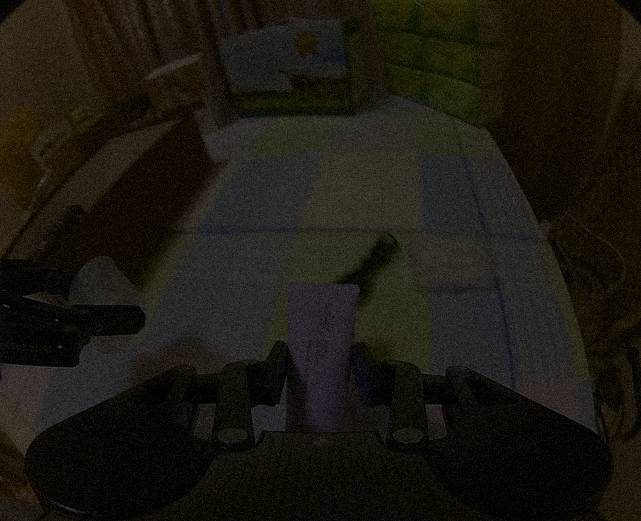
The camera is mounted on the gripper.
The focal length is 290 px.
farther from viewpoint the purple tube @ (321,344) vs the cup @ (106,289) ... cup
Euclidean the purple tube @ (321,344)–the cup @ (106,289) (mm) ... 154
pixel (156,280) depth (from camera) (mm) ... 339
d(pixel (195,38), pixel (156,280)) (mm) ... 1506
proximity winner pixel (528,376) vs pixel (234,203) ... pixel (528,376)
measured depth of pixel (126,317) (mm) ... 150
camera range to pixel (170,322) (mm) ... 295
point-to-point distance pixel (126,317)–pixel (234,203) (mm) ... 285
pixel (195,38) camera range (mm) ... 1087
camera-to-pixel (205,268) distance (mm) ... 338
